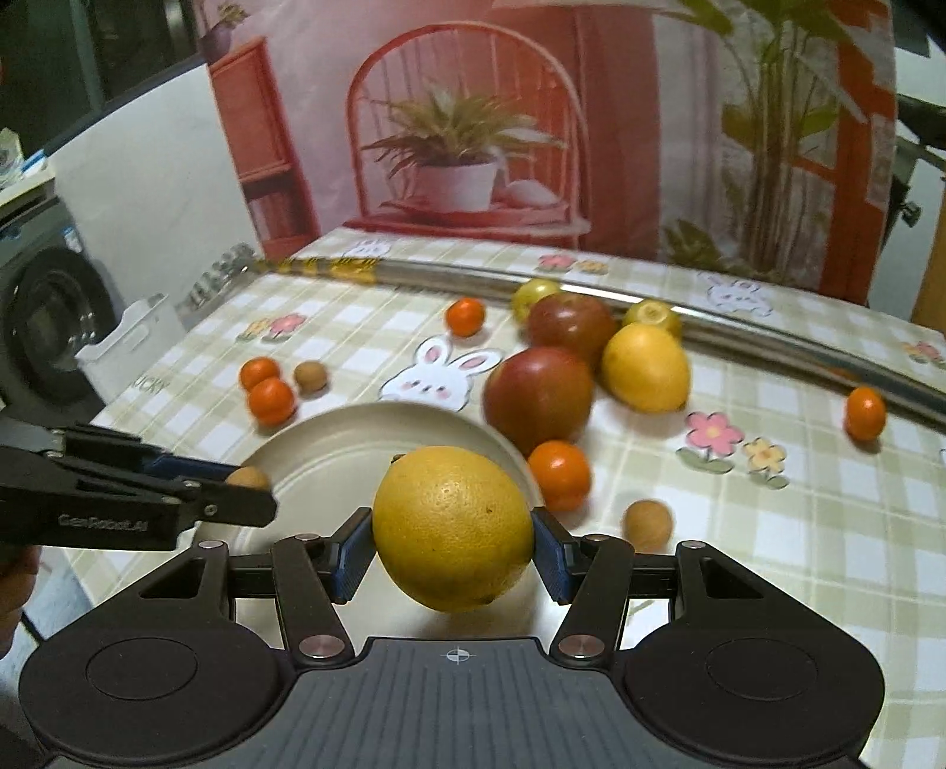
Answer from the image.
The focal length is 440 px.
[request] Tell me if the yellow citrus would slide into a 20 mm opening without touching the sides. Reply YES or NO.
[reply] NO
